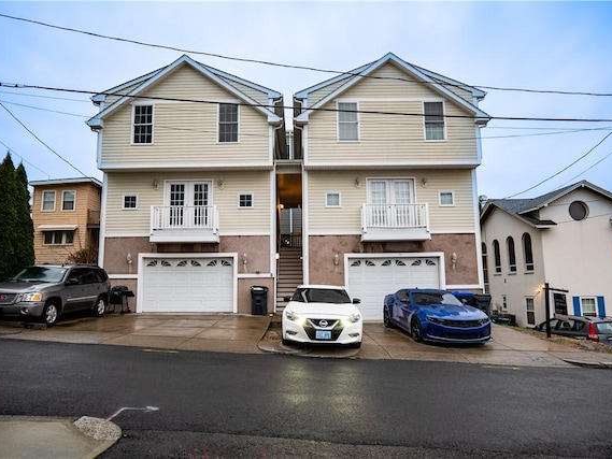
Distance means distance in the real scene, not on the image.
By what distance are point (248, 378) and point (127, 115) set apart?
13.4 metres

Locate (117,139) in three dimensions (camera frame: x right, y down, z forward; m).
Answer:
(-7.42, -3.56, 15.88)

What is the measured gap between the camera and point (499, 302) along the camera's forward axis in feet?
84.2

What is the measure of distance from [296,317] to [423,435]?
5213mm

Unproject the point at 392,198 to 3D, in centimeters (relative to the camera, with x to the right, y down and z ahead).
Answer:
(344, -125, 1638)

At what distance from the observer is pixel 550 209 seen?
21.8 meters

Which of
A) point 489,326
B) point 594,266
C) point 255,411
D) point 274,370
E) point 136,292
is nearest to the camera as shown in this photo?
point 255,411

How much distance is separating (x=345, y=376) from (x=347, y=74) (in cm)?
1240

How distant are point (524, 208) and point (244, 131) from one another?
16733mm

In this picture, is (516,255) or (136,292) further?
(516,255)

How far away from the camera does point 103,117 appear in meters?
15.9

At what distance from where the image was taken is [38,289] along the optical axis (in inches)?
413

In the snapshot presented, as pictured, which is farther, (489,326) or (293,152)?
(293,152)

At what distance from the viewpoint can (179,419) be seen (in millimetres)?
4539

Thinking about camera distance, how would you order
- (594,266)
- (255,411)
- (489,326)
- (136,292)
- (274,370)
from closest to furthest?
1. (255,411)
2. (274,370)
3. (489,326)
4. (136,292)
5. (594,266)

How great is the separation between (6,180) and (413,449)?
15492mm

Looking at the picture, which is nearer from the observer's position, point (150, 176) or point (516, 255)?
point (150, 176)

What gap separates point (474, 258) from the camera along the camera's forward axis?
52.4ft

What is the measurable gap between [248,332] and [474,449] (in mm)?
7958

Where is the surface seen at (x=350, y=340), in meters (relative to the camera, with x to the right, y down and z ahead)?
(1.01, 2.53, 9.35)

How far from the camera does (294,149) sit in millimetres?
22646

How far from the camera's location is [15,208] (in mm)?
13999

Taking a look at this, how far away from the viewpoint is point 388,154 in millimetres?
15983
